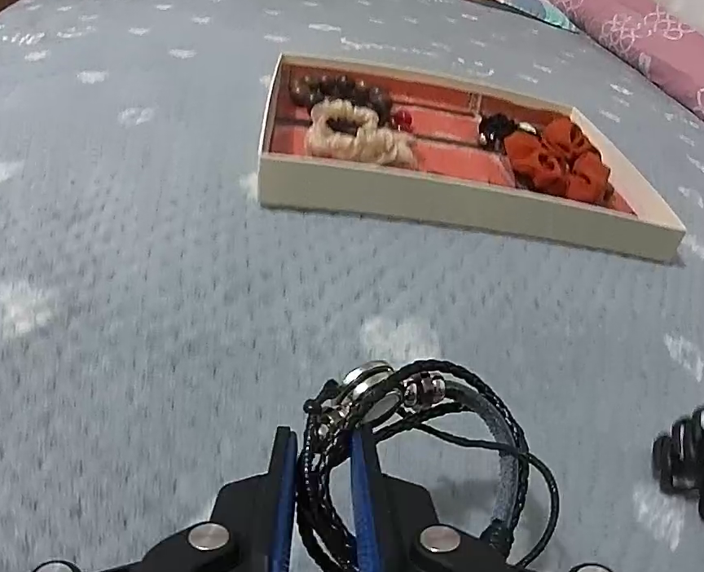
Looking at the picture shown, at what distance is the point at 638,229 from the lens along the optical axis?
33.4 centimetres

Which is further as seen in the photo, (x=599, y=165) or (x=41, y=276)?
(x=599, y=165)

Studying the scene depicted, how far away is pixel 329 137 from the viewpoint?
35.9 cm

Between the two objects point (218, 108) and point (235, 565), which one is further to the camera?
point (218, 108)

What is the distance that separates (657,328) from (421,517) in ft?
0.94

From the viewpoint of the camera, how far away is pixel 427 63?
0.66 metres

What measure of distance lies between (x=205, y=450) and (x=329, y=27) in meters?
0.75

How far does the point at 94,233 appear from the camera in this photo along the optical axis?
26.2 cm

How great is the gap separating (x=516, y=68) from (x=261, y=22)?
42.3cm

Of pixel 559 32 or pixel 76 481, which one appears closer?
pixel 76 481

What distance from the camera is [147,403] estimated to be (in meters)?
0.19

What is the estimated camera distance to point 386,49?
674 millimetres

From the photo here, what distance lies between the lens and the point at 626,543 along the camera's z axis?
0.17m

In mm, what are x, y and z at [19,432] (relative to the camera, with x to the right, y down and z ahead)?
(-132, 57, 162)

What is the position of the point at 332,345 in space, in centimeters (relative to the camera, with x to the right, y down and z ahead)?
(-0.9, 2.7, 23.4)

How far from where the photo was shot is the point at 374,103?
0.43m

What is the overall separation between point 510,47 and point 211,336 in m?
0.94

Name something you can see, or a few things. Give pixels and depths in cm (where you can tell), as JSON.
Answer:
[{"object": "jewelry tray", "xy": [454, 204], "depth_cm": 31.6}, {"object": "dark bead bracelet", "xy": [340, 94]}, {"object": "cream scrunchie", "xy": [356, 138], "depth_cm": 34.1}, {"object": "rust scrunchie", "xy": [560, 163], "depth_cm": 39.0}, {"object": "black braided bracelet", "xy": [429, 444]}]
